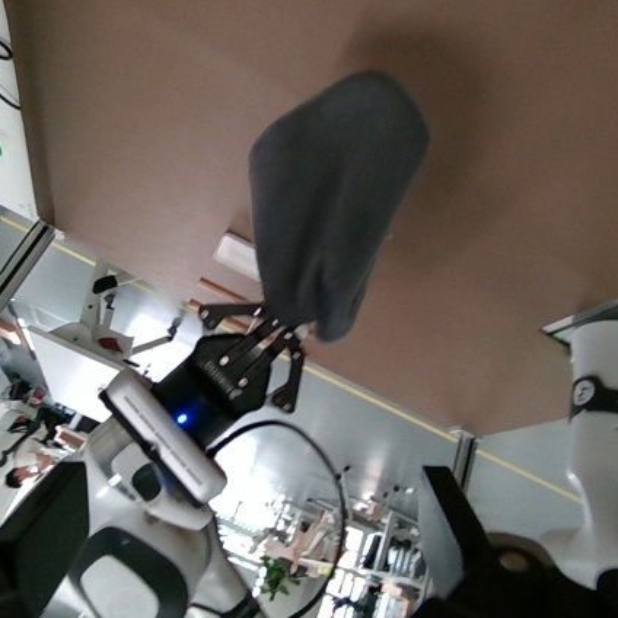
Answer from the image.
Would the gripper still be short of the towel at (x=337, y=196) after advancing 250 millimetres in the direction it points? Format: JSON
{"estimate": true}
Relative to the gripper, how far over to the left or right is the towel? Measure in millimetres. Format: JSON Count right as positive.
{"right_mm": 56}
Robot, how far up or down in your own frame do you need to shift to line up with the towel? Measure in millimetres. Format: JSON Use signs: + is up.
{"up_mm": 87}
